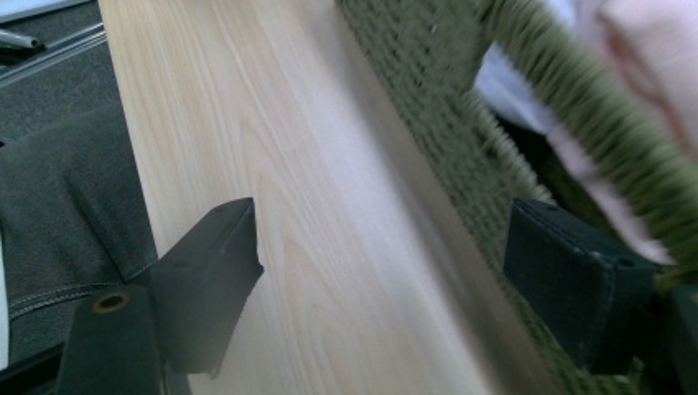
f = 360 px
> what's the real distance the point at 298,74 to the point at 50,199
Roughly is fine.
Around 24 cm.
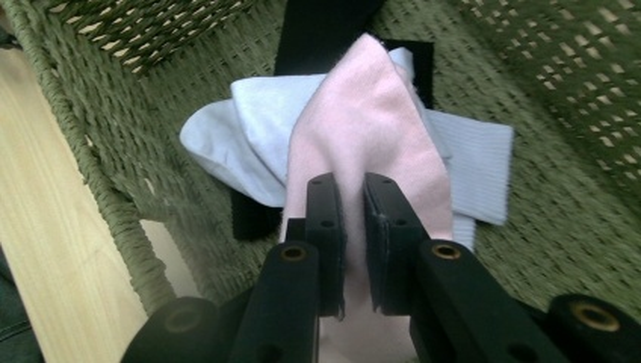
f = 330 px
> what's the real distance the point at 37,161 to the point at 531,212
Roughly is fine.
Around 39 cm.
